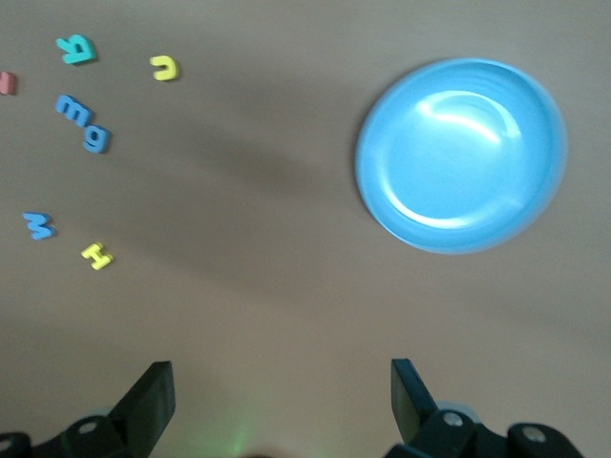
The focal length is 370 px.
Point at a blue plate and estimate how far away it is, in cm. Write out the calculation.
Position in the image: (461, 150)
Endpoints: (356, 156), (565, 156)
Size in the image = 565 - 356 = 209 px
True size ≈ 20.1 cm
Distance = focal length * true size / size in the image = 370 * 20.1 / 209 = 35.6 cm
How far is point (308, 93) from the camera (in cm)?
39.0
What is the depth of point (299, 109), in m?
0.40
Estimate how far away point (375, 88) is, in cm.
37.9
